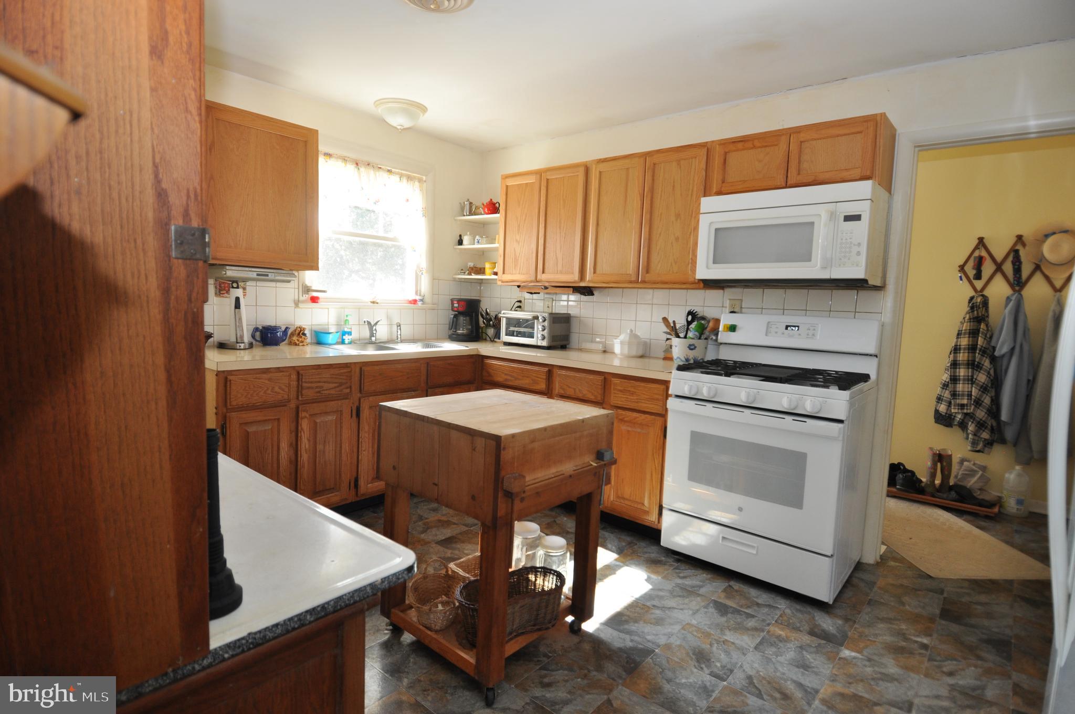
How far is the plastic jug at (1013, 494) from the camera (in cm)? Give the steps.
Edges: (1017, 465), (1014, 516)
Real size ~ 32.6 cm
Size in pixels = sqrt((1017 - 1014)**2 + (516 - 465)**2) = 51 px
Focal length ~ 540 px
Distance from the camera = focal length * real size / size in pixels = 540 * 32.6 / 51 = 345.2 cm
